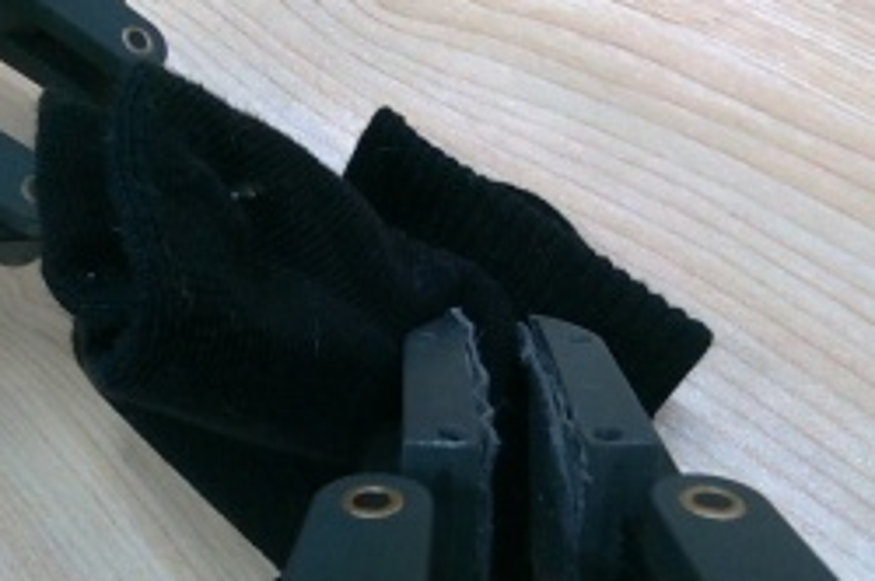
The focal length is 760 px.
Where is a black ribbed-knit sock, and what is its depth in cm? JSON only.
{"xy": [470, 215], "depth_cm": 12.6}
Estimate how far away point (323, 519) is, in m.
0.068
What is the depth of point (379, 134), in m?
0.127
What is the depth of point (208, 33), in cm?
19.5
